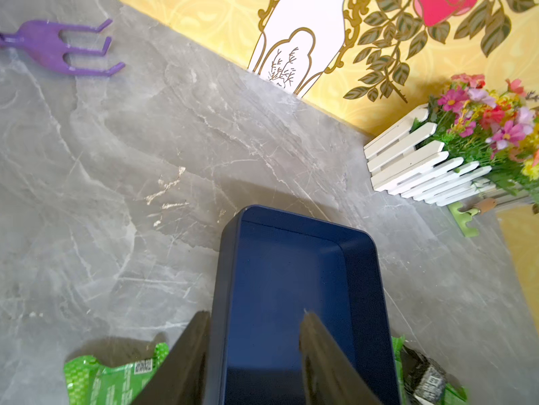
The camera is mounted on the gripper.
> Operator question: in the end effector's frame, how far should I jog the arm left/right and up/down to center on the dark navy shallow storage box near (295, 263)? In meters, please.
The in-plane displacement from the gripper axis to the dark navy shallow storage box near (295, 263) amounts to 0.058 meters to the right and 0.116 meters down.
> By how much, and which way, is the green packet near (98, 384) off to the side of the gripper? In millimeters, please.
117 millimeters to the left.
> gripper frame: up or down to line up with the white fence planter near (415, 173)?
In the gripper frame, pointing straight at the white fence planter near (415, 173) requires the gripper to move down.
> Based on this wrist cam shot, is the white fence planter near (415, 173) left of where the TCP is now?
Nope.
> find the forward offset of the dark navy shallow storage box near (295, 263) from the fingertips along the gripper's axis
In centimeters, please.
The dark navy shallow storage box near (295, 263) is 16.2 centimeters ahead.
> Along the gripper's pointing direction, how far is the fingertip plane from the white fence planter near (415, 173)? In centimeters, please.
The white fence planter near (415, 173): 28.2 centimeters.
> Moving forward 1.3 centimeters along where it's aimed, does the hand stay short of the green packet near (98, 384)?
Yep.
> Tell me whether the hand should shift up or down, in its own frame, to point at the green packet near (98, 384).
In the gripper's own frame, pointing straight at the green packet near (98, 384) requires the gripper to move down.
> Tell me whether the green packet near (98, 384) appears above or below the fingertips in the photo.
The green packet near (98, 384) appears below the fingertips in the photo.
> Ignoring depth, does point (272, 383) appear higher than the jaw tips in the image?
Nope.
